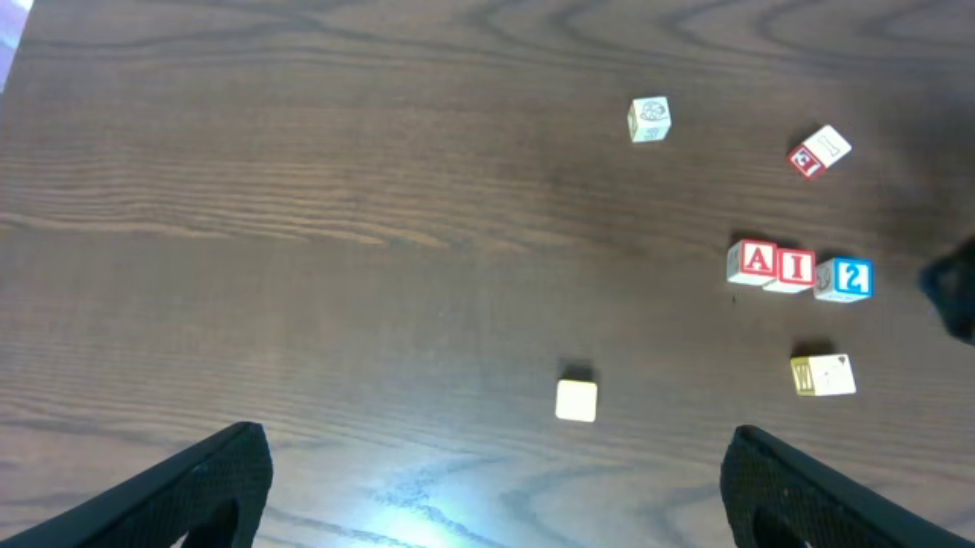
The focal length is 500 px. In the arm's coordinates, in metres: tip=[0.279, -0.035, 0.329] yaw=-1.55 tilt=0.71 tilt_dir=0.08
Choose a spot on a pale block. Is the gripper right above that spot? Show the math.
Pale block: at (576, 390)
Spot straight below the gripper: (509, 413)
Gap right in the image ≈ 0.054 m
Gap up in the image ≈ 0.019 m
Image right, in the arm's axes = (cos(yaw), sin(yaw)) = (cos(-1.55), sin(-1.55)) = (0.021, -1.000)
Image up, in the arm's axes = (-sin(yaw), cos(yaw)) = (1.000, 0.021)
Move = gap right · image right + gap up · image up = 0.054 · (0.021, -1.000) + 0.019 · (1.000, 0.021) = (0.020, -0.054) m
Goal = tip + move = (0.279, -0.035) + (0.020, -0.054) = (0.299, -0.089) m
Length of the move = √(0.020² + (-0.054)²) = 0.058 m
Lined up (within 0.02 m)? 0.058 ≥ 0.02, so no
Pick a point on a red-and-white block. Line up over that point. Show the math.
Red-and-white block: at (794, 280)
Spot straight below the gripper: (509, 413)
Gap right in the image ≈ 0.232 m
Gap up in the image ≈ 0.107 m
Image right, in the arm's axes = (cos(yaw), sin(yaw)) = (cos(-1.55), sin(-1.55)) = (0.021, -1.000)
Image up, in the arm's axes = (-sin(yaw), cos(yaw)) = (1.000, 0.021)
Move = gap right · image right + gap up · image up = 0.232 · (0.021, -1.000) + 0.107 · (1.000, 0.021) = (0.112, -0.230) m
Goal = tip + move = (0.279, -0.035) + (0.112, -0.230) = (0.391, -0.265) m
Length of the move = √(0.112² + (-0.230)²) = 0.256 m
Already lined up (within 0.02 m)? 0.256 ≥ 0.02, so no
